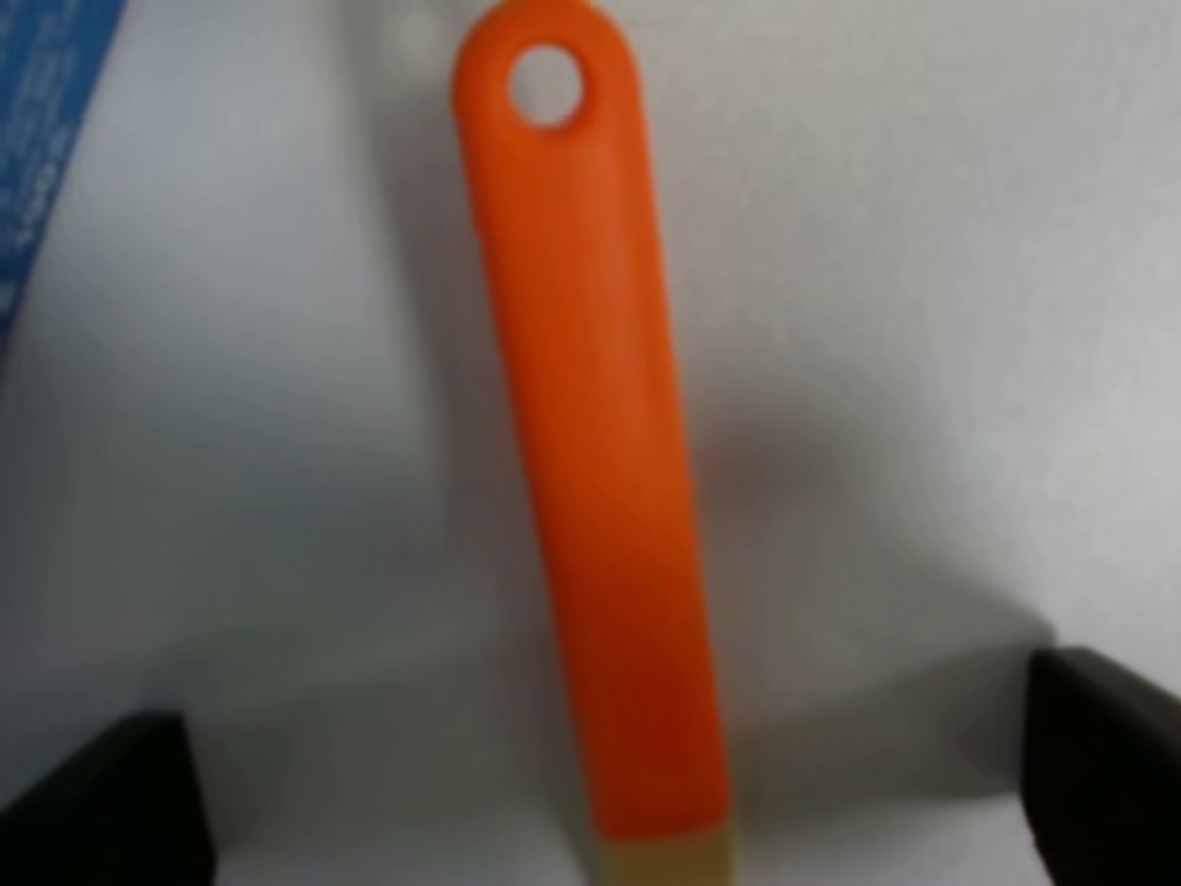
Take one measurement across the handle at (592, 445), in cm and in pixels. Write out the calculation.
Actual size ≈ 1.4 cm
Opposite edges: (523, 456), (685, 432)
Size in the image = √((685 - 523)² + (456 - 432)²) = 164 px
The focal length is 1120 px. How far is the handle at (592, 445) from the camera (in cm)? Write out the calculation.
Distance from the camera = focal length · actual size / size in the image = 1120 · 1.4 / 164 = 9.6 cm
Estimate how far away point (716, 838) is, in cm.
11.1
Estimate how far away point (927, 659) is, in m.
0.121
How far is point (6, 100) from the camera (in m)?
0.091
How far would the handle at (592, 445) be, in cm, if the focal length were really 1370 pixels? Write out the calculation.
Distance from the camera = focal length · actual size / size in the image = 1370 · 1.4 / 164 = 11.7 cm
